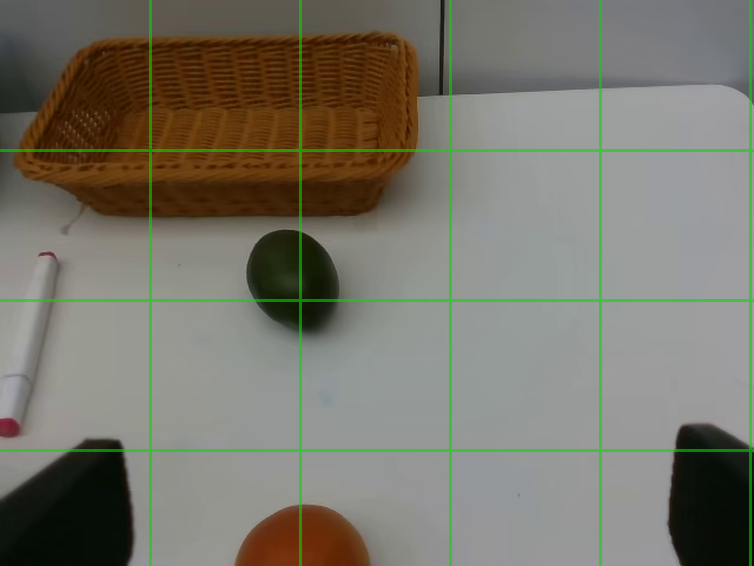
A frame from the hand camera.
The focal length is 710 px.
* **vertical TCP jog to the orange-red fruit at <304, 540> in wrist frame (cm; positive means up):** -16
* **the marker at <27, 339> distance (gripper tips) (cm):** 44
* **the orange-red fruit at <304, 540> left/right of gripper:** left
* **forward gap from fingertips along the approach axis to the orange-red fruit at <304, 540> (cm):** 17
